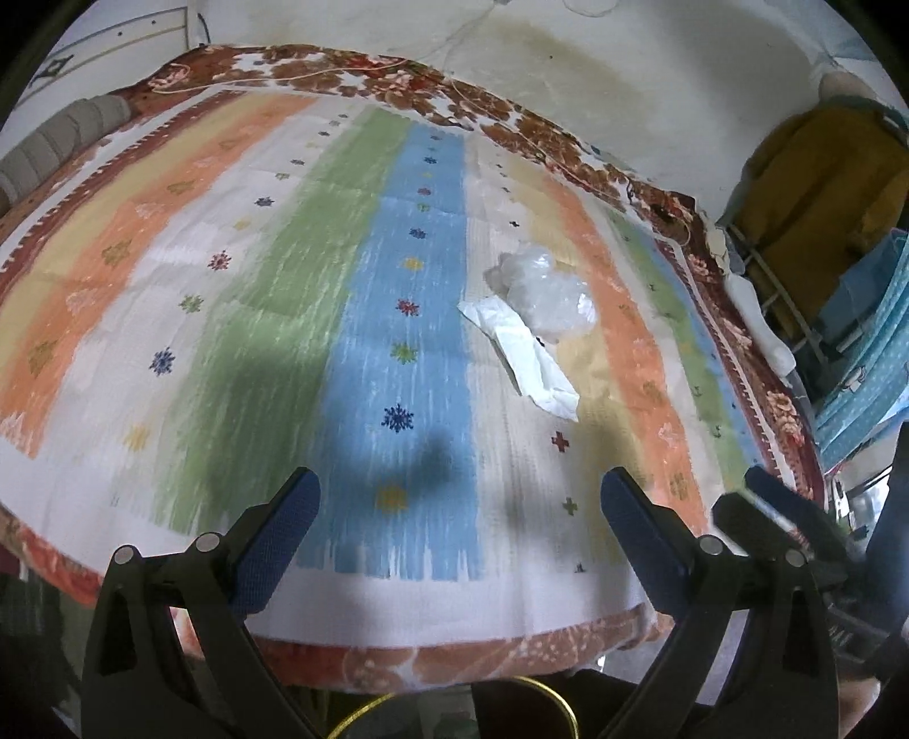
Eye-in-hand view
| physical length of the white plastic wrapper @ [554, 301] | 11 cm. |
